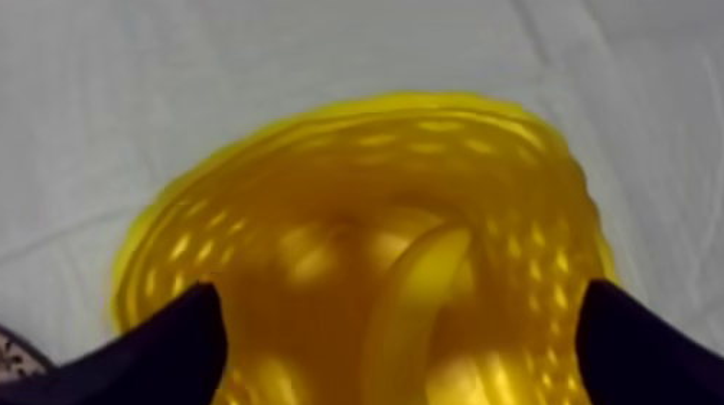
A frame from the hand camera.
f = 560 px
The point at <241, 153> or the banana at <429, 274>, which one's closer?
The point at <241, 153>
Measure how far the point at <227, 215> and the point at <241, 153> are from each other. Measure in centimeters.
4.4 centimeters
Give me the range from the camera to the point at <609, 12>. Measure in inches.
12.6 inches
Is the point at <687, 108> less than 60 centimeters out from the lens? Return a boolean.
True
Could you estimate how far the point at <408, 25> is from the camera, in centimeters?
31.8 centimeters
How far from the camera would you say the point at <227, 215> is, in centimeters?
23.3 centimeters
